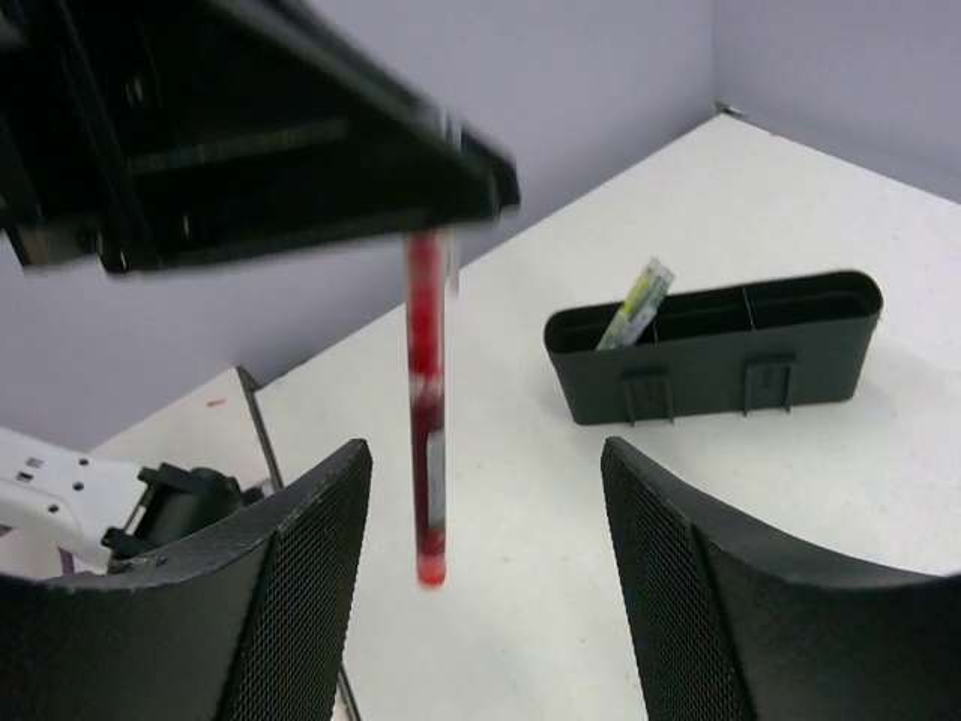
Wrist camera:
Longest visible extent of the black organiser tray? approx. 226mm
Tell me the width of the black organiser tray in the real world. approx. 102mm
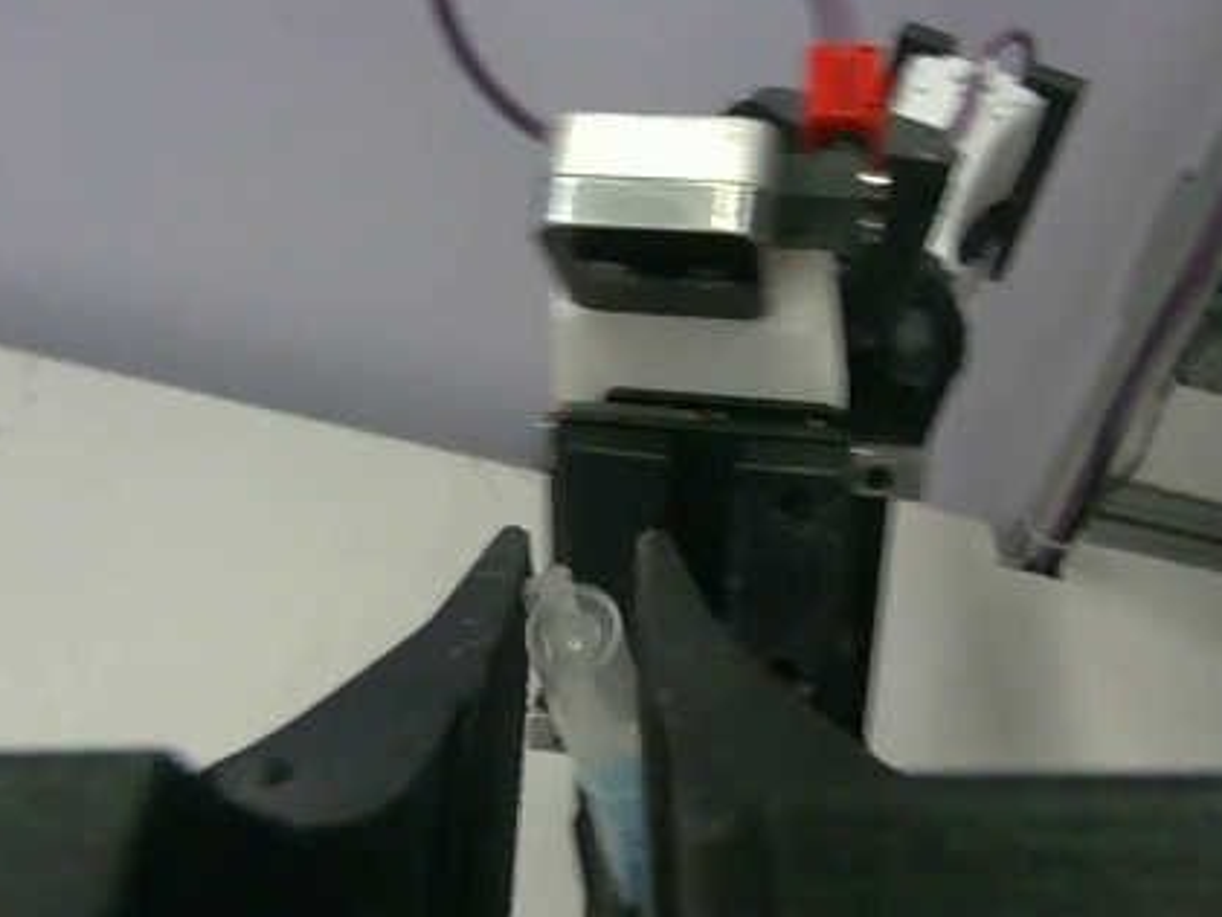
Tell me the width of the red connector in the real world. approx. 15mm
